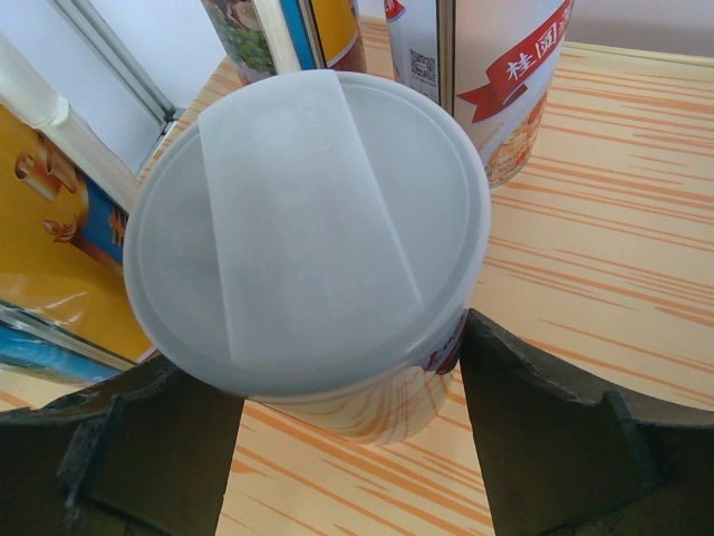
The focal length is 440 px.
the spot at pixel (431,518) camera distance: 15cm
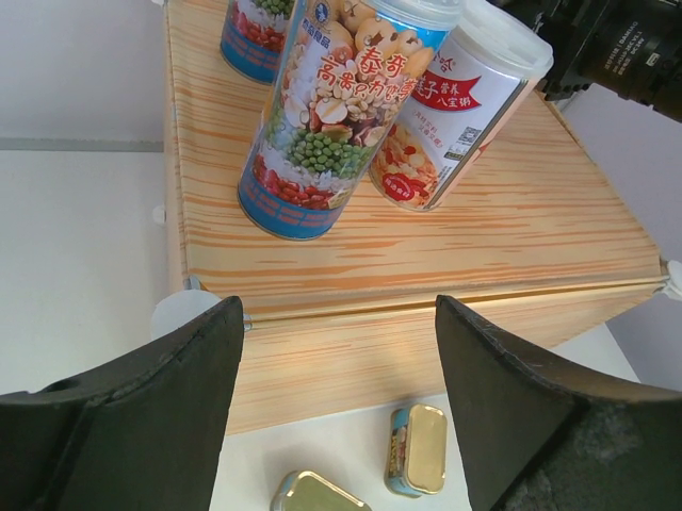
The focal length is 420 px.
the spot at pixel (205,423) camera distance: 11cm
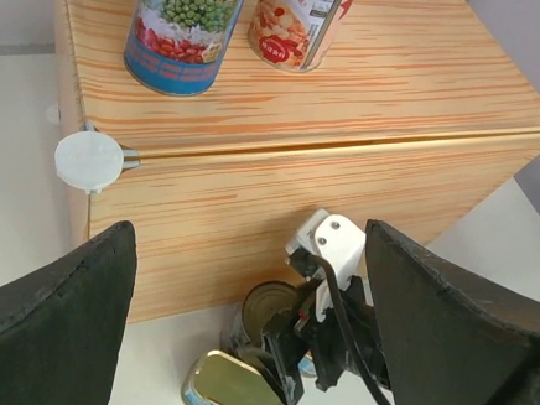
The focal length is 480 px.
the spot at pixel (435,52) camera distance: 44cm
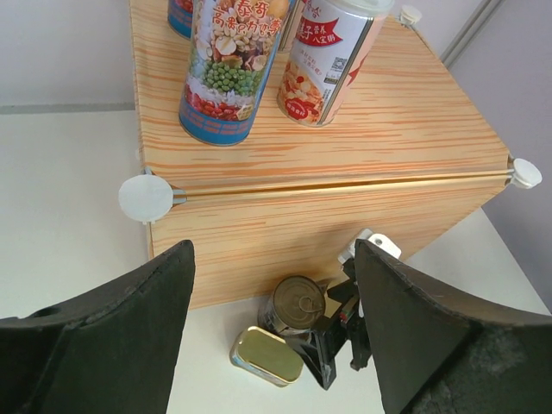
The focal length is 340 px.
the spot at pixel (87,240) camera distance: 53cm
